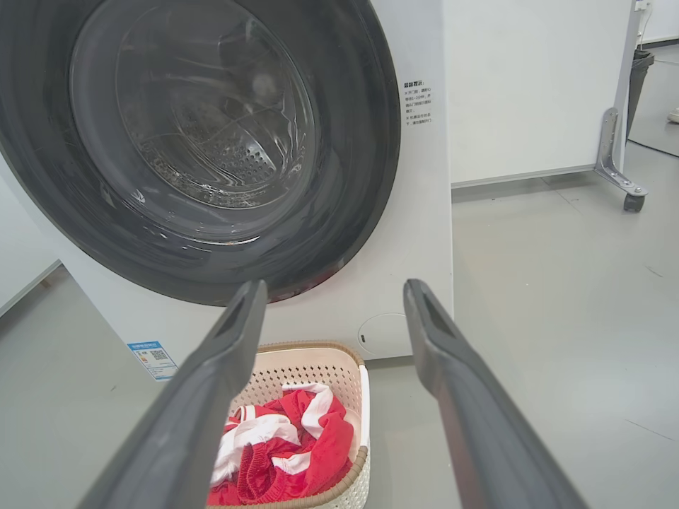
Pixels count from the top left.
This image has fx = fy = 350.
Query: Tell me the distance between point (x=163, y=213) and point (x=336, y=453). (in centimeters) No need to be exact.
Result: 42 cm
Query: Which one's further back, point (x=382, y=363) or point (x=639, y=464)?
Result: point (x=382, y=363)
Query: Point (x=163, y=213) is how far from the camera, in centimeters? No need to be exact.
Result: 52 cm
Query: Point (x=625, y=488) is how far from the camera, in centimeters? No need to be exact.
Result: 37 cm
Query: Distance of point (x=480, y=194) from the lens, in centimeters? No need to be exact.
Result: 120 cm
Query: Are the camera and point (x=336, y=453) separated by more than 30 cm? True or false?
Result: true
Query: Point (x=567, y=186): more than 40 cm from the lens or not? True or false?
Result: true
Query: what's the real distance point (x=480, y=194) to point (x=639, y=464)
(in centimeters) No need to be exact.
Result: 95 cm
